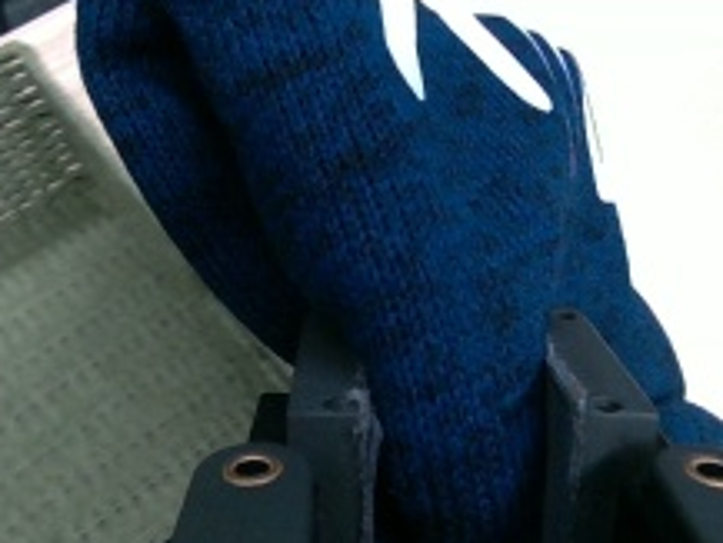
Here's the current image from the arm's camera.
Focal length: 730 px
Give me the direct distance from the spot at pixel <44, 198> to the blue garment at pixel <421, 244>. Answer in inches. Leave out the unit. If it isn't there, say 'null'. 16.3
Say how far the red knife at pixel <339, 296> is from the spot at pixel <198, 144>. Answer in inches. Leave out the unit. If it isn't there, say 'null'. null
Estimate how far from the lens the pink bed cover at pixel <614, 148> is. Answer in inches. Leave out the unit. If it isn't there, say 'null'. null
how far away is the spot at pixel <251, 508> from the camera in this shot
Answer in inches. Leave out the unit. 2.5
